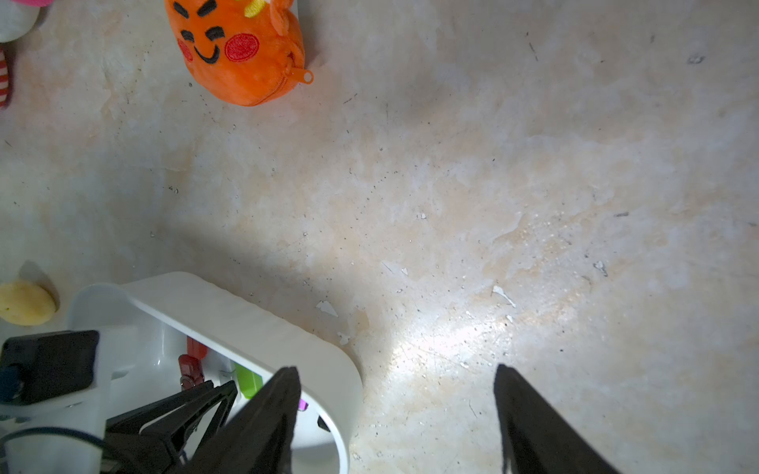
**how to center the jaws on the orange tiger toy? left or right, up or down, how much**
The planar move that aligns the end effector with the orange tiger toy is 8.7cm left and 11.3cm up.

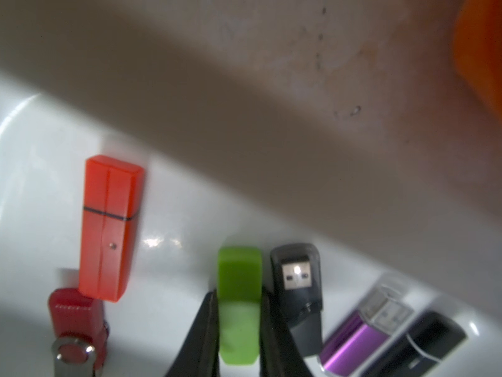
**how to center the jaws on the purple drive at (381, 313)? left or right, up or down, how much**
The planar move that aligns the end effector with the purple drive is 6.8cm right and 0.5cm down.

